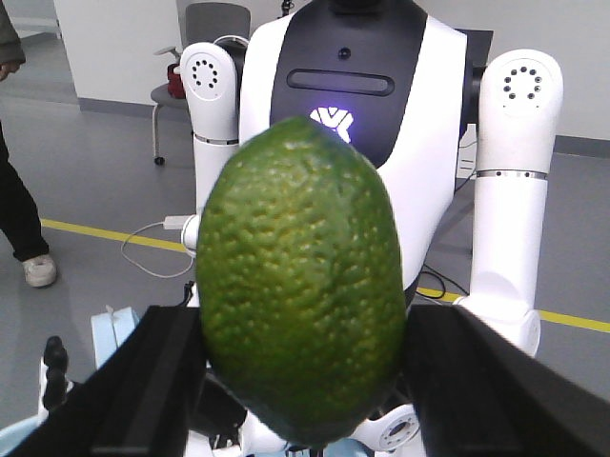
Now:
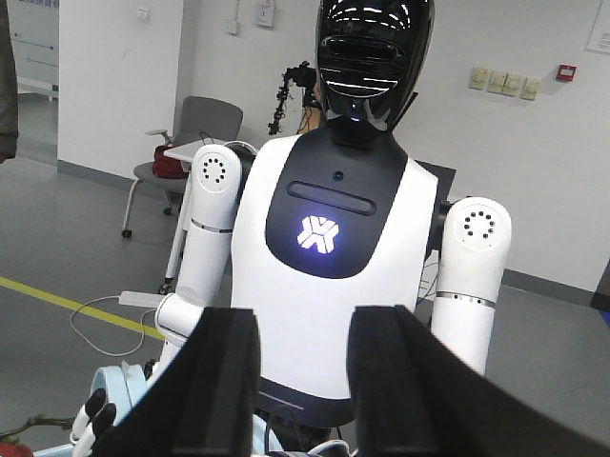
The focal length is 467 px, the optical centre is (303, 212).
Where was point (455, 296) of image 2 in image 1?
[498, 173]
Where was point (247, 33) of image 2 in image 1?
out of view
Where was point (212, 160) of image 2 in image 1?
[199, 62]
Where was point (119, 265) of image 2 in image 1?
[158, 192]
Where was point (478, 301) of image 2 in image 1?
[527, 174]
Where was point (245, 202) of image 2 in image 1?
[244, 104]
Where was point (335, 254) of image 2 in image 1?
[351, 148]
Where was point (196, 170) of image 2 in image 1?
[186, 78]
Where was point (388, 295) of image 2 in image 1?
[420, 185]
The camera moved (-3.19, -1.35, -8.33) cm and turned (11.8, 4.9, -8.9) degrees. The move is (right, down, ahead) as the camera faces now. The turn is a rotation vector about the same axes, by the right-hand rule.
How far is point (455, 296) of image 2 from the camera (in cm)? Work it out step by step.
In image 1: (498, 173)
Lens distortion: small
Corrected for the turn = (498, 173) rotated by (-11.8, -4.9, 8.9) degrees = (451, 296)
Disparity in x = 451 − 455 = -4 px, too small to triangulate
Estimated depth ≈ 69.1 cm
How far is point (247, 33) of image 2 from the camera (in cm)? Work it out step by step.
In image 1: out of view, so can't triangulate
Estimated depth ≈ 352.8 cm
